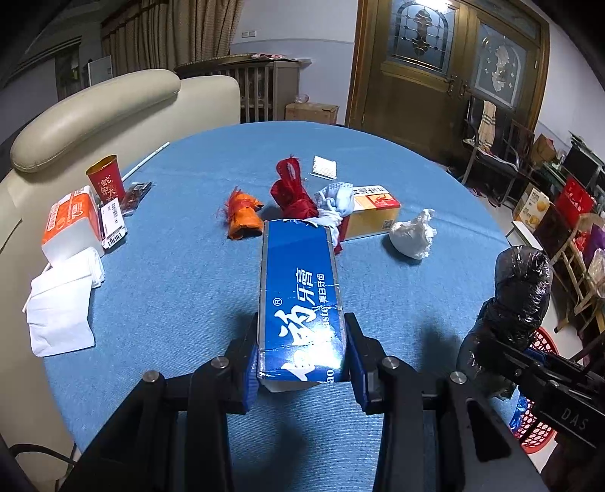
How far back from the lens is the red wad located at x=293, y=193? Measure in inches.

Approximately 10.0 inches.

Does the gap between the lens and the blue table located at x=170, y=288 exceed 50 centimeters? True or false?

false

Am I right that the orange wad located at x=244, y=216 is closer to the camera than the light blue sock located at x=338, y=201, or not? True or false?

false

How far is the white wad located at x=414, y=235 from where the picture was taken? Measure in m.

Maybe 0.235 meters.

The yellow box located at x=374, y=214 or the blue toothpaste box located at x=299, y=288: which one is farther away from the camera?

It's the yellow box.

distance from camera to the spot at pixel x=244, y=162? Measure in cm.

Approximately 41.4 centimeters.

